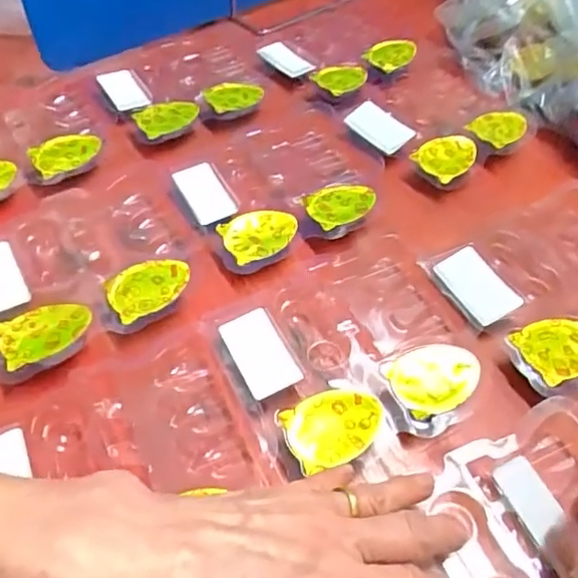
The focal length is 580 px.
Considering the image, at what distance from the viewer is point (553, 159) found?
0.47 metres

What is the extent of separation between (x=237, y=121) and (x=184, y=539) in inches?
14.99

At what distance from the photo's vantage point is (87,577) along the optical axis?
17.6cm

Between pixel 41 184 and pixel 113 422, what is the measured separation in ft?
0.72

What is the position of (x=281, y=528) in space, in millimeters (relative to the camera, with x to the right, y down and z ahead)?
(-3, 85, 204)

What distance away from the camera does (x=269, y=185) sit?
45.3 cm

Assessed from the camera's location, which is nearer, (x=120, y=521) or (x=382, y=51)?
(x=120, y=521)

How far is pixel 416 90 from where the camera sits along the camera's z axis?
1.796 ft

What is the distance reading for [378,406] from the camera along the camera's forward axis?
1.012ft

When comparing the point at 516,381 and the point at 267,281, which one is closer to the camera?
the point at 516,381

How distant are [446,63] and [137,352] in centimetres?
43.7

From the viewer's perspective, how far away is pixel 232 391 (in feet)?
1.08

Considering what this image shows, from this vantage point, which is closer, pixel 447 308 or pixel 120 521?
pixel 120 521

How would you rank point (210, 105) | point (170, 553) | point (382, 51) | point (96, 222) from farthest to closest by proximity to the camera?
point (382, 51) → point (210, 105) → point (96, 222) → point (170, 553)

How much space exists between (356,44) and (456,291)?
36.9 cm

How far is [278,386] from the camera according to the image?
12.74 inches

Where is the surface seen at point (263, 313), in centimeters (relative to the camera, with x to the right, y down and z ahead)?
(-1.6, 1.5, 35.5)

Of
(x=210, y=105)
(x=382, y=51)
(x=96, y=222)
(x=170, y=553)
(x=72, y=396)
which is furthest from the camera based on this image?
(x=382, y=51)

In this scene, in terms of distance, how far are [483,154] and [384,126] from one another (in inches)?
3.26

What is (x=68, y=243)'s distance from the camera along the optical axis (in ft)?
1.32

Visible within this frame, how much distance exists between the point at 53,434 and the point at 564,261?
34.4 cm

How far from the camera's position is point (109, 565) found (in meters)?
0.18

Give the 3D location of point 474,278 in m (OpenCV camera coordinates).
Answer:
(0.121, -0.007, 0.378)
